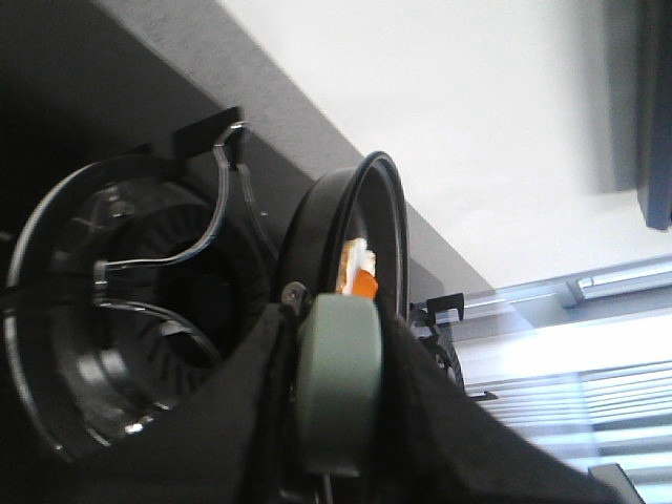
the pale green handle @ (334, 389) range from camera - 0.10 metres.
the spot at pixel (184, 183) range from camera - 0.32 metres.
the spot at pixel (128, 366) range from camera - 0.23 metres.
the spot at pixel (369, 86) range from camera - 0.53 metres.
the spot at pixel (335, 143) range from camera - 0.61 metres.
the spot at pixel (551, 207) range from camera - 0.84 metres.
